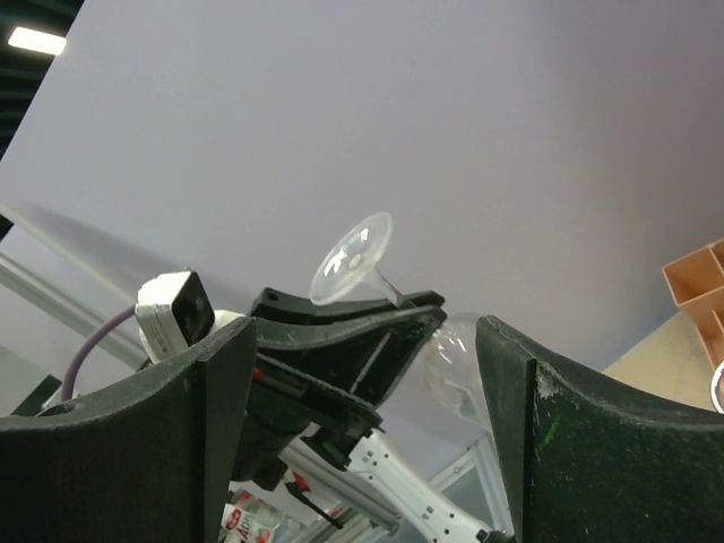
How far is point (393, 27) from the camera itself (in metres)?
0.577

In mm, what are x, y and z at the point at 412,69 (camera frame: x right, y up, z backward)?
(58, 281, -597)

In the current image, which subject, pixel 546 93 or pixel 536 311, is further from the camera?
pixel 536 311

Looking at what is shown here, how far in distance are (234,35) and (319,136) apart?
0.557ft

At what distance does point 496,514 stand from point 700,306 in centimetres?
42.7

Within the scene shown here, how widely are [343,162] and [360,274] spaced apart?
1.434ft

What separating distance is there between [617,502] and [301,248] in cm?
67.1

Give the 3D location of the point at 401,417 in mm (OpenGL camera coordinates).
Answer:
(57, -255, -807)

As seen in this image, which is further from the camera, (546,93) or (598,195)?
(598,195)

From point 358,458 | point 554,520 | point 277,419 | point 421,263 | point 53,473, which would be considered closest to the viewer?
point 53,473

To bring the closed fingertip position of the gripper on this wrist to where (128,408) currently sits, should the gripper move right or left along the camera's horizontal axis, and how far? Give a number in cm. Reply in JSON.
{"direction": "left", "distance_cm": 4.0}

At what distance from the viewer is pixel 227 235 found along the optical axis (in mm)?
714

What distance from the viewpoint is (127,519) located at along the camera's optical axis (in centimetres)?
7.3

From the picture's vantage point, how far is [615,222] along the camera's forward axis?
0.670 meters

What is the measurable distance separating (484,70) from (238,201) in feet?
1.328

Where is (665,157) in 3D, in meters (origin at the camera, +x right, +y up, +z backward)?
(0.426, 0.172, -0.631)

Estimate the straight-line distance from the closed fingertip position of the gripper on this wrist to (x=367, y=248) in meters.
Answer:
0.109

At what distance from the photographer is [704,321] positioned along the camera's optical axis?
1.905 feet

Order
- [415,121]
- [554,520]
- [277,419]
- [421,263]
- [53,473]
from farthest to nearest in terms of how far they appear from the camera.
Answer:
[421,263] → [415,121] → [277,419] → [554,520] → [53,473]

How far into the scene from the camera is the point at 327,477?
2.671 ft

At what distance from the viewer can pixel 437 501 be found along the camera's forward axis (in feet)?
1.764

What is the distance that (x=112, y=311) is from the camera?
79.2cm

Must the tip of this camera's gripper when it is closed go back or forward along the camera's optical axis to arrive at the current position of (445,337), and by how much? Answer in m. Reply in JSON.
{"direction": "forward", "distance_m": 0.131}

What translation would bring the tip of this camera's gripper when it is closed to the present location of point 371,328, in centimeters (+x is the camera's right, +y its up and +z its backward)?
(0.2, -1.6, -12.4)

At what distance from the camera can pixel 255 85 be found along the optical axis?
61.5 cm

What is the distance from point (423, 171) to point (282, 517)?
109.1 centimetres
